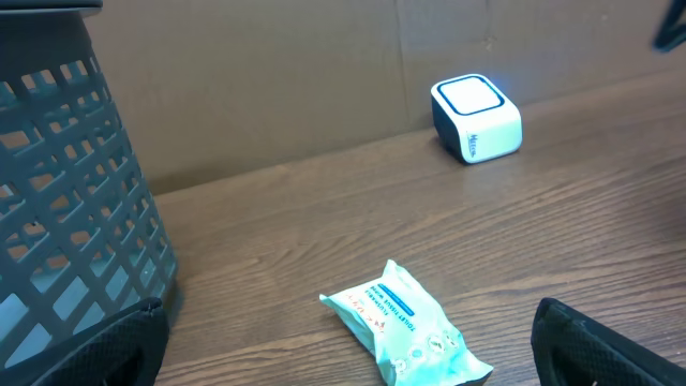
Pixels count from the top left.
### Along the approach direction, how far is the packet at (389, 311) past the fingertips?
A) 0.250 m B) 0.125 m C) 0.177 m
B

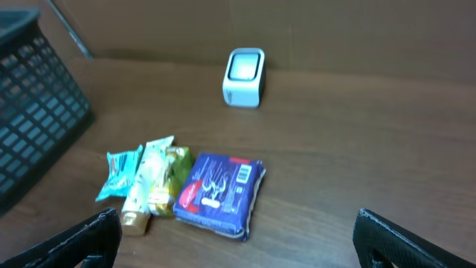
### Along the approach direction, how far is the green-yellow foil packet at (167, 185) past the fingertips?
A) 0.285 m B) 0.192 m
A

